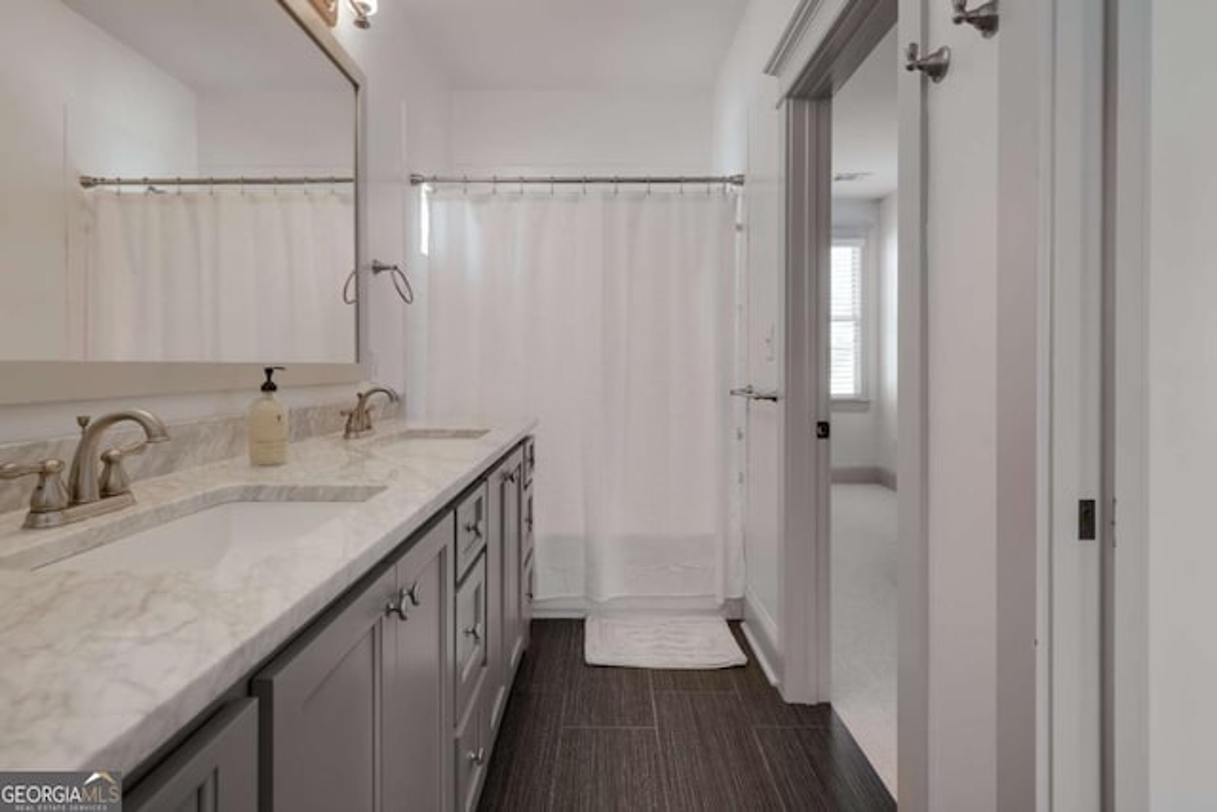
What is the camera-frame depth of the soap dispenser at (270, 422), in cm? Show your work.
Edge pixels: (268, 365), (268, 467)
Real span across the line of sight ≈ 22.0 cm
Span in the image = 467 - 365 = 102 px
Focal length ≈ 610 px
Depth = focal length * real span / span in the image = 610 * 22.0 / 102 = 131.6 cm
